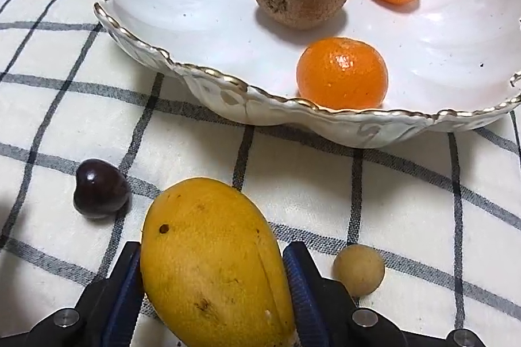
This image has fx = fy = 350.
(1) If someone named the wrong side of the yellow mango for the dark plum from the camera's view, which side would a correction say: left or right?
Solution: left
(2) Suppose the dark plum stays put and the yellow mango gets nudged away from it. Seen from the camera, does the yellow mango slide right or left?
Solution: right
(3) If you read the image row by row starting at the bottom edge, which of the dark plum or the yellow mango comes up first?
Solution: the yellow mango
